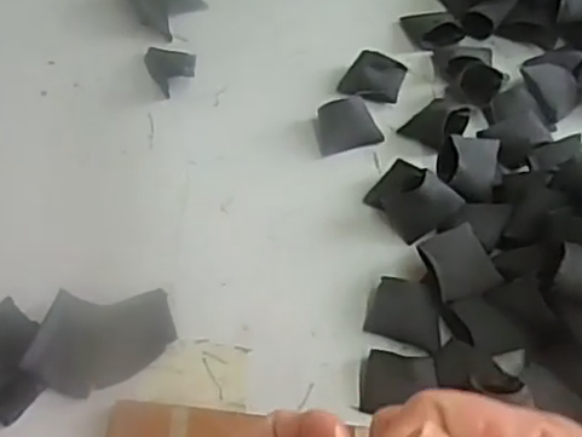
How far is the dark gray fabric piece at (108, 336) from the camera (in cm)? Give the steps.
Edge pixels: (34, 337), (176, 337)
Physical size ≈ 8.6 cm
Size in pixels = 176 − 34 = 142 px
Focal length ≈ 730 px
Depth = focal length × physical size / size in pixels = 730 × 8.6 / 142 = 44.2 cm
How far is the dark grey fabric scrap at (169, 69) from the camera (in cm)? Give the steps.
Edge pixels: (143, 60), (195, 60)
Physical size ≈ 4.0 cm
Size in pixels = 195 − 143 = 52 px
Depth = focal length × physical size / size in pixels = 730 × 4.0 / 52 = 56.2 cm
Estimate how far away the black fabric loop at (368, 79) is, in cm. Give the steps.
Edge pixels: (340, 80), (397, 100)
Physical size ≈ 4.6 cm
Size in pixels = √((397 − 340)² + (100 − 80)²) = 60 px
Depth = focal length × physical size / size in pixels = 730 × 4.6 / 60 = 56.0 cm
